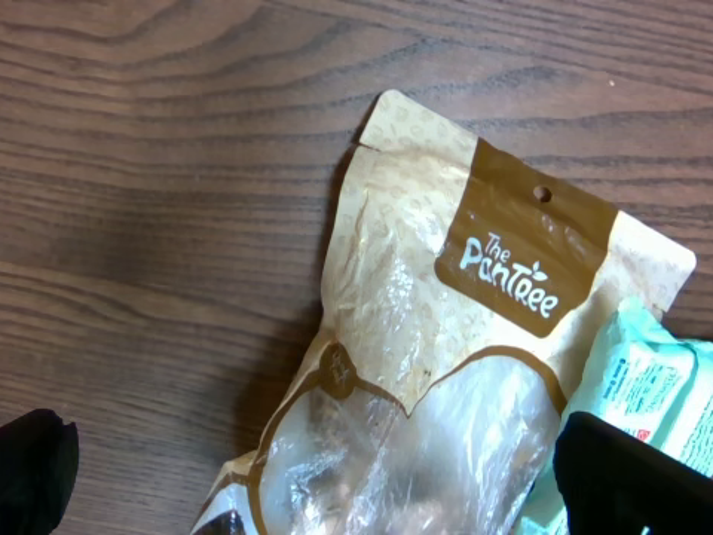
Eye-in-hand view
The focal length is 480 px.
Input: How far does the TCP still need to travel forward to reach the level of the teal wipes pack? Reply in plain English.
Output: Looking down the gripper's axis, the fingertips are behind the teal wipes pack by 72 mm.
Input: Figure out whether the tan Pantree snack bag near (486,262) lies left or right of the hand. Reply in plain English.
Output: With the gripper as reference, the tan Pantree snack bag sits to the right.
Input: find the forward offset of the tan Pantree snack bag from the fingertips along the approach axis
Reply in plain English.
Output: The tan Pantree snack bag lies ahead of the gripper tips, along the gripper axis, by 94 mm.
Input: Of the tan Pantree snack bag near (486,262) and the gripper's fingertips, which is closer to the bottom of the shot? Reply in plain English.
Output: The gripper's fingertips are nearer the bottom of the shot than the tan Pantree snack bag near (486,262).
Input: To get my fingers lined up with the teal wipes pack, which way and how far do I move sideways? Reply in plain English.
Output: Taken left-right from the claw, the teal wipes pack is located 145 mm right.
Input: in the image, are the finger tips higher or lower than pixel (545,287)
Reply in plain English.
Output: The finger tips are lower in the image.
